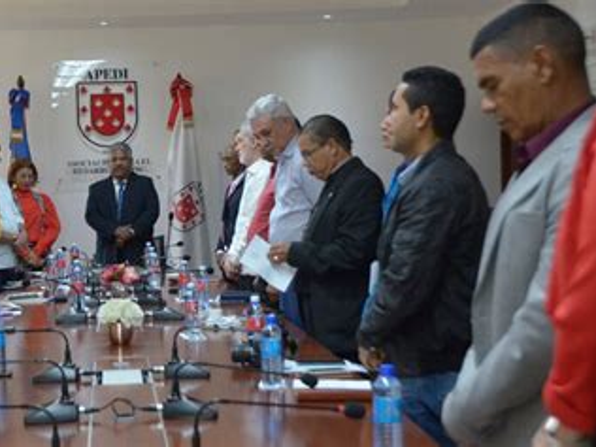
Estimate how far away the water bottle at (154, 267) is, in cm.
600.0
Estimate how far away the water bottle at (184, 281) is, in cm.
543.9
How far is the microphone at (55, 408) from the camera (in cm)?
263.5
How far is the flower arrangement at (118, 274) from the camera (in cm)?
586.9
